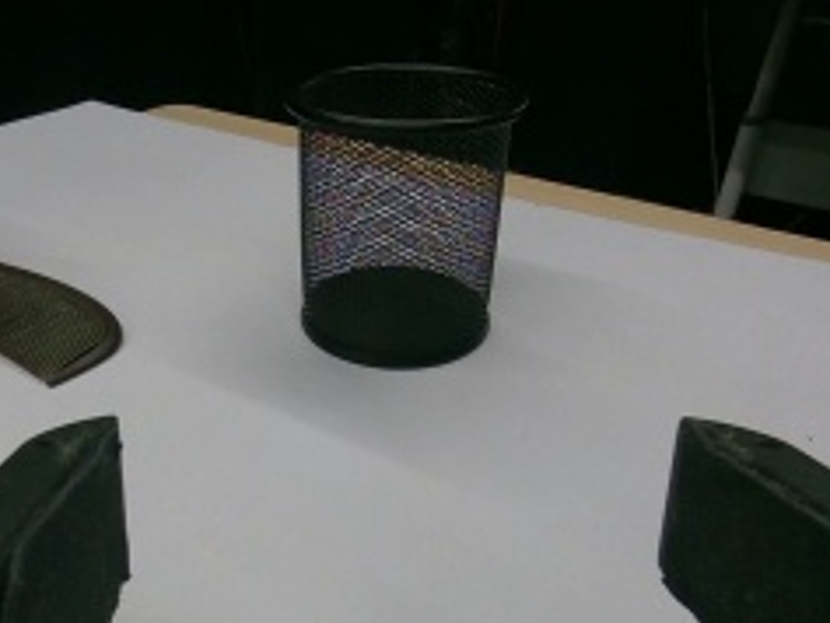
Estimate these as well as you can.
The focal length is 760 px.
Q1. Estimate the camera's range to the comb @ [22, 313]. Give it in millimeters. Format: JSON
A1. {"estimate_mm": 334}

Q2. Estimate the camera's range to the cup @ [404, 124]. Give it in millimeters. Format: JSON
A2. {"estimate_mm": 249}

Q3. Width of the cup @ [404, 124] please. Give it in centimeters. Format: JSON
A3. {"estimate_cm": 7.4}

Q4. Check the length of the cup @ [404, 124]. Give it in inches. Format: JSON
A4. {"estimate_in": 4.9}

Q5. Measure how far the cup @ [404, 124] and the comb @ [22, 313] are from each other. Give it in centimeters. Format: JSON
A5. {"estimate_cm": 18.8}

